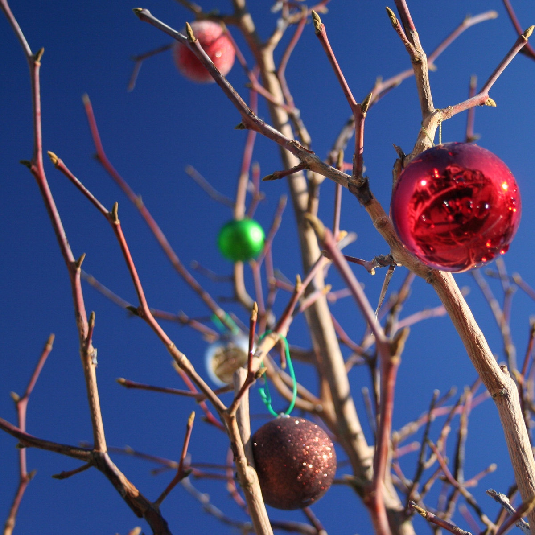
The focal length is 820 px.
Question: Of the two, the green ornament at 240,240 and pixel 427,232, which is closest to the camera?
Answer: pixel 427,232

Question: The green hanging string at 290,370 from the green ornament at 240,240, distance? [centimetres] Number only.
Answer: 31.3

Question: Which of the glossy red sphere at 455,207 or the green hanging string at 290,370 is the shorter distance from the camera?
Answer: glossy red sphere

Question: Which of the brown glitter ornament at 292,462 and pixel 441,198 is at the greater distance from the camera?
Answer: brown glitter ornament at 292,462

